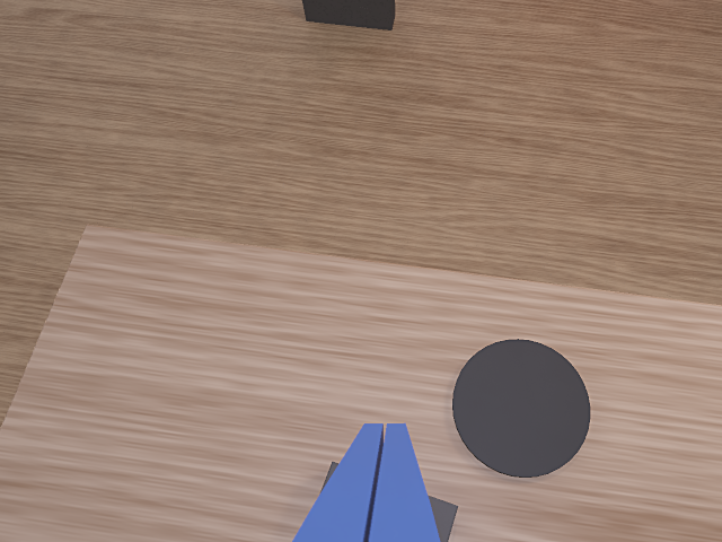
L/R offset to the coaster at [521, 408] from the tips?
2.8in right

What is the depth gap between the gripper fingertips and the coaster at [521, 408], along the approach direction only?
about 8.7in

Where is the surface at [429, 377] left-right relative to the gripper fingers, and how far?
0.5in right

